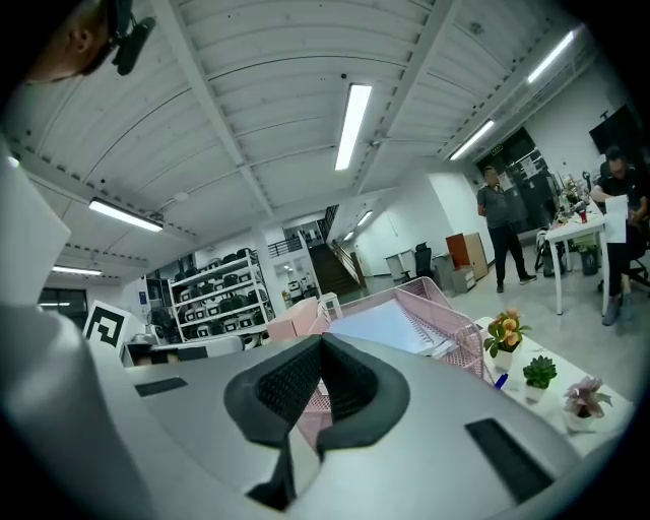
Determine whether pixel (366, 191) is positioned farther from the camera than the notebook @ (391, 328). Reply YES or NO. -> YES
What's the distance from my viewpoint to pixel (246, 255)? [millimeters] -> The estimated depth of pixel (246, 255) from the camera is 2678 mm.
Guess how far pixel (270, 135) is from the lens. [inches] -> Seen from the camera, pixel (270, 135) lies at a depth of 60.3 in.
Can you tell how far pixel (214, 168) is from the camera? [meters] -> Pixel (214, 168) lies at roughly 1.634 m from the camera.
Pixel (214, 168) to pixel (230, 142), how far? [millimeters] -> The 3D distance between pixel (214, 168) and pixel (230, 142) comes to 609 mm.
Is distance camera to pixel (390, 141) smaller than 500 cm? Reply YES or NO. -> YES
